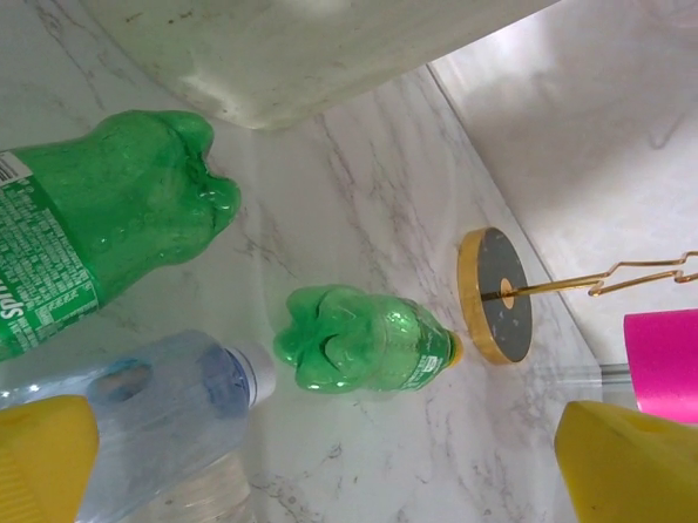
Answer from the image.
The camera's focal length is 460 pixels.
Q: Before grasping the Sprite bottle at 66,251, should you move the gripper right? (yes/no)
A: No
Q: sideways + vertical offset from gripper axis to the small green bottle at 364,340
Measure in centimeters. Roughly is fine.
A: 2 cm to the right, then 8 cm down
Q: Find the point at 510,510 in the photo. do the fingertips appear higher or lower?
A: Higher
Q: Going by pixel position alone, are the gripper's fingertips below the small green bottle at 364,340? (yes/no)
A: Yes
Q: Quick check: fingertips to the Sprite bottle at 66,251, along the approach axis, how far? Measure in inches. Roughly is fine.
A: 2 in
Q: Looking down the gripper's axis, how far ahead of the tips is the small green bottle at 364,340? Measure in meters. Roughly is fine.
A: 0.13 m
